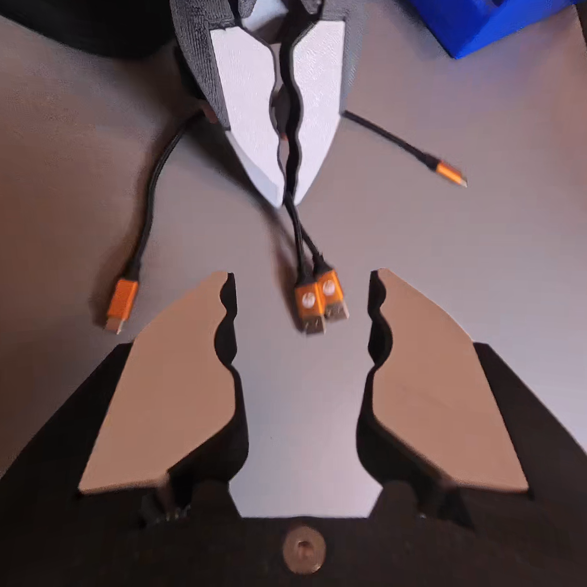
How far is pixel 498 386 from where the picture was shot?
78 mm

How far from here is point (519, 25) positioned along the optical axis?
32.6cm

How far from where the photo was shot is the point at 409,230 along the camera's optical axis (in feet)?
0.834

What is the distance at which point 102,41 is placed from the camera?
8.77 inches

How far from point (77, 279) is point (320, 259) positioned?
0.132 m

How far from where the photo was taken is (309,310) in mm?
207

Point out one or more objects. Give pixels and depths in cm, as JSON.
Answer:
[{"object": "grey table", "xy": [478, 239], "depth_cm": 26.8}]

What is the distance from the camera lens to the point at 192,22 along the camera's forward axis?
0.495 ft

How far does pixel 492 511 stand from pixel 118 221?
8.35 inches

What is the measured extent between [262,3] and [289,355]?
0.175 metres

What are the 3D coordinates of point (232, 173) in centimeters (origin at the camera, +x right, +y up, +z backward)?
(-3.8, 7.7, -23.1)

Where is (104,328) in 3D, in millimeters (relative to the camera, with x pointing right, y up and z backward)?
(-98, -18, -190)

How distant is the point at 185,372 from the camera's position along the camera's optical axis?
84mm

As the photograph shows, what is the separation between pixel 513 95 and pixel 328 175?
0.696 ft

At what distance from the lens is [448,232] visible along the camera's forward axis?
0.262 metres
